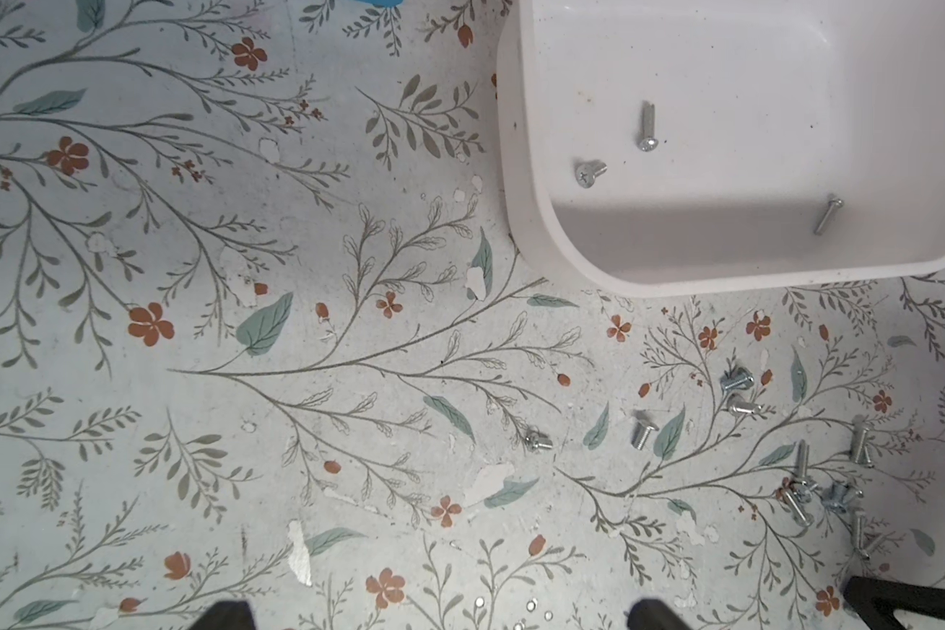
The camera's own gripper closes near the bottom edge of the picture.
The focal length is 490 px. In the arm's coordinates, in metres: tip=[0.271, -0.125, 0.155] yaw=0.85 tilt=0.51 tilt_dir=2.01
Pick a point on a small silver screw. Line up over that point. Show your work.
Small silver screw: at (589, 169)
Where the gripper would land: (386, 458)
Error right in the picture ≈ 0.107 m
Error up in the picture ≈ 0.139 m
Picture right, in the arm's axes = (cos(yaw), sin(yaw)) = (cos(0.85), sin(0.85)) = (0.660, 0.751)
Picture up, in the arm's axes = (-sin(yaw), cos(yaw)) = (-0.751, 0.660)
Move = error right × picture right + error up × picture up = 0.107 × (0.660, 0.751) + 0.139 × (-0.751, 0.660) = (-0.034, 0.172) m
New position = tip + move = (0.271, -0.125) + (-0.034, 0.172) = (0.237, 0.047) m
Distance to move = √((-0.034)² + 0.172²) = 0.175 m
Lined up before moving (within 0.02 m)? 0.175 ≥ 0.02, so no
